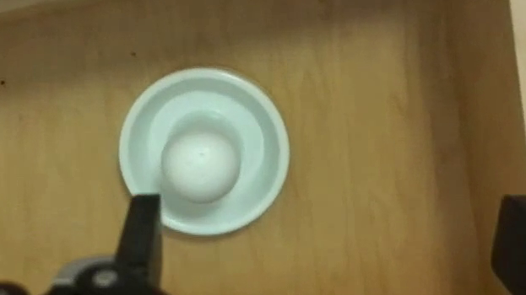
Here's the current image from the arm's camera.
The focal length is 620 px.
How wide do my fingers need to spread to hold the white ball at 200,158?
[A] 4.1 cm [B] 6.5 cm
A
